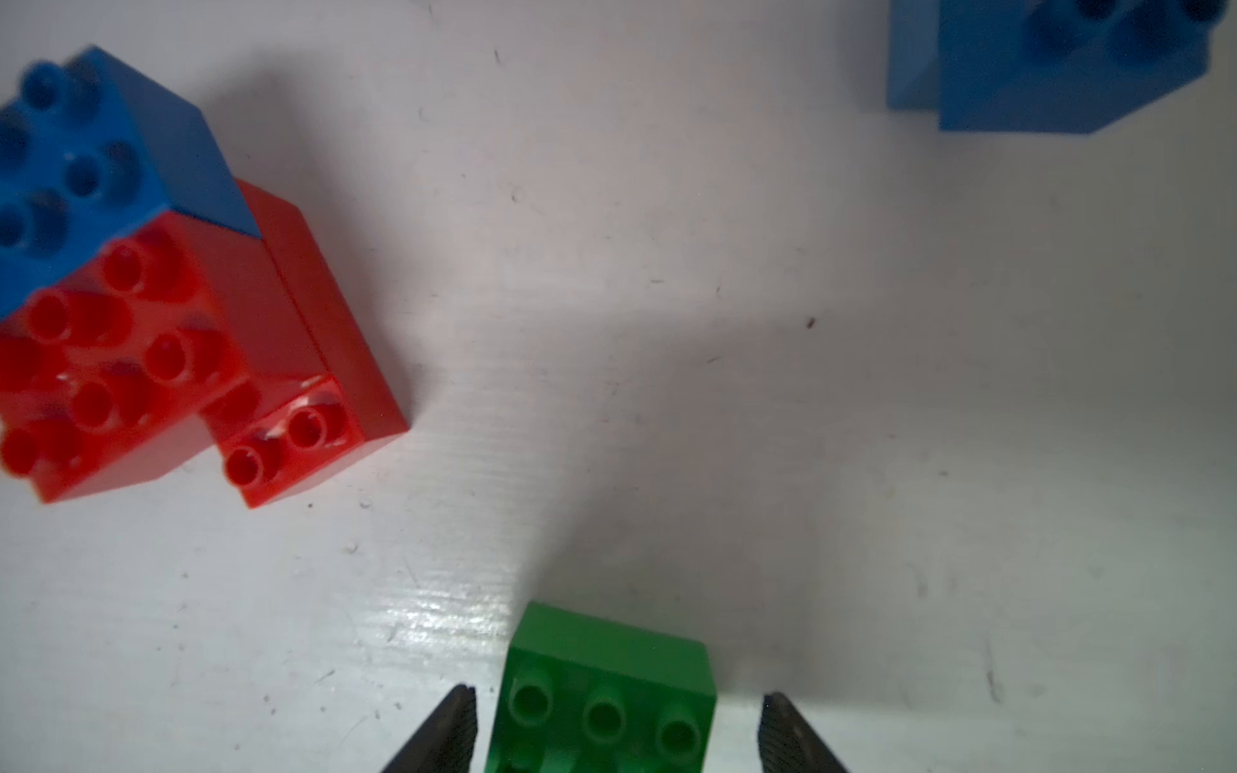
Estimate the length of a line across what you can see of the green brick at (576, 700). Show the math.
Real size ≈ 4.3 cm
Edges: (502, 685), (710, 727)
Apparent size = √((710 - 502)² + (727 - 685)²) = 212 px
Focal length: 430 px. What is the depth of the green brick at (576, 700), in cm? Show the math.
Depth = focal length · real size / apparent size = 430 · 4.3 / 212 = 8.7 cm
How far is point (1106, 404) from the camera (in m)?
0.102
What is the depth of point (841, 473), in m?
0.107
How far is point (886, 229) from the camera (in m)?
0.098
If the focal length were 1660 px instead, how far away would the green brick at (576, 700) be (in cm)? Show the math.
Depth = focal length · real size / apparent size = 1660 · 4.3 / 212 = 33.7 cm
